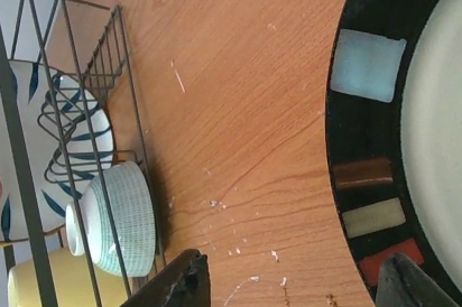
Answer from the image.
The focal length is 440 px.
- In this photo, is the gripper on the right or the left side of the rack at (63, 113)?
- right
- From the gripper, is the bowl at (128, 201) toward the right or left edge of the image?
- left
- with the bowl at (128, 201) as reference, is the rack at (63, 113) up or down in the image
- up
